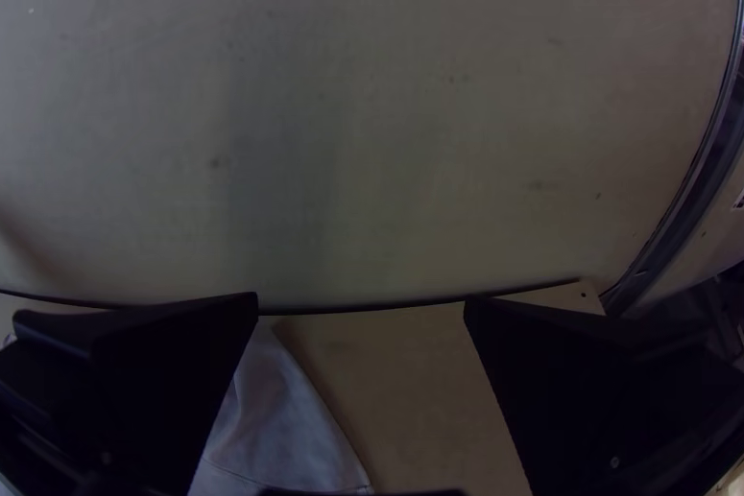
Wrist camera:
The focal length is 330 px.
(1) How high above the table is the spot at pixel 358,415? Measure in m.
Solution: 0.000 meters
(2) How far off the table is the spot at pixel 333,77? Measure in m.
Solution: 0.239 meters
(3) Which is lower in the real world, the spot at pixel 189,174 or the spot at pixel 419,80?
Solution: the spot at pixel 189,174
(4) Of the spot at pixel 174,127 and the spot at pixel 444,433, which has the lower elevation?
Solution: the spot at pixel 444,433
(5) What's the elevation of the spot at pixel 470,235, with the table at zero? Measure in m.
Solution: 0.088 meters
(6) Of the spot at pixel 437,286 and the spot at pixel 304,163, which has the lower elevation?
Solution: the spot at pixel 437,286
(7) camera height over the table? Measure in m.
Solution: 0.312 meters
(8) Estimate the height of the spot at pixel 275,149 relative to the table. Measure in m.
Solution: 0.191 meters
